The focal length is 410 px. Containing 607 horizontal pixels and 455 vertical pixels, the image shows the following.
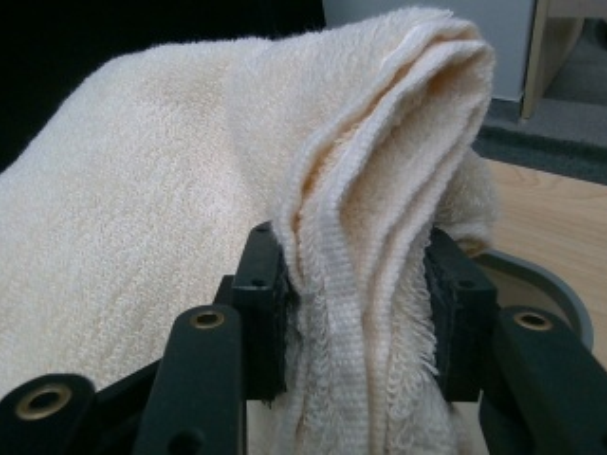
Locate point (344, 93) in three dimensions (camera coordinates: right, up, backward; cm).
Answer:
(0.8, 2.8, -8.5)

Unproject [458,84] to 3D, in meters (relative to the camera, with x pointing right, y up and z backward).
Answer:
(0.030, 0.028, -0.079)

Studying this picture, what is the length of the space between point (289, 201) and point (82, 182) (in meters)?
0.064

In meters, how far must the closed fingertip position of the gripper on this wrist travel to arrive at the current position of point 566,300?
0.143

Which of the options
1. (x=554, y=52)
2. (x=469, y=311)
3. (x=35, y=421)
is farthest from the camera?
(x=554, y=52)

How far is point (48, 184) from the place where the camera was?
11.4cm

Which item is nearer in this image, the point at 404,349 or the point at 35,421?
the point at 35,421

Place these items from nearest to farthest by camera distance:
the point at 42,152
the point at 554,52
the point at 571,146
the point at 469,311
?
1. the point at 469,311
2. the point at 42,152
3. the point at 571,146
4. the point at 554,52

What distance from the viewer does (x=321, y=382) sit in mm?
73

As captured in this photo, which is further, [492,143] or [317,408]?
[492,143]

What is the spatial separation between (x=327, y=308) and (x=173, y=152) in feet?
0.203

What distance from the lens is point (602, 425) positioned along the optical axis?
4.8 cm

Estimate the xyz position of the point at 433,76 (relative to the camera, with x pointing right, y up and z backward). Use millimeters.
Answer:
(25, 29, -80)

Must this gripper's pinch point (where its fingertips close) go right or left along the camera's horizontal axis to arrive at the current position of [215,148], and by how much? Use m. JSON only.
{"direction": "left", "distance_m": 0.033}

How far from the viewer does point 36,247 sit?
0.101 meters

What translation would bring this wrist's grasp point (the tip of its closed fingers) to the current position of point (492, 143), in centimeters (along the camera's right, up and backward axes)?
(59.7, 27.8, -120.0)

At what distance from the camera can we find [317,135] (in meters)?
0.080

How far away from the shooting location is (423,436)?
71mm

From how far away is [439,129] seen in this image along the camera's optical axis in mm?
79

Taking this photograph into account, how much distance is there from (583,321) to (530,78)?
1261 mm

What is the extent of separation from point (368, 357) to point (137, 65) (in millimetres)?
115

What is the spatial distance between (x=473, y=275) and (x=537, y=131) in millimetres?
1374

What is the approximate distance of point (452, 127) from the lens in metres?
0.078

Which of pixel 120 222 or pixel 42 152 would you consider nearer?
pixel 120 222

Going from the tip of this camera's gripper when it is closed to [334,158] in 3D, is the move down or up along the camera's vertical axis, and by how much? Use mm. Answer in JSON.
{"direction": "up", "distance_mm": 20}

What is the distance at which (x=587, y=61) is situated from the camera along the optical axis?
1.406 meters
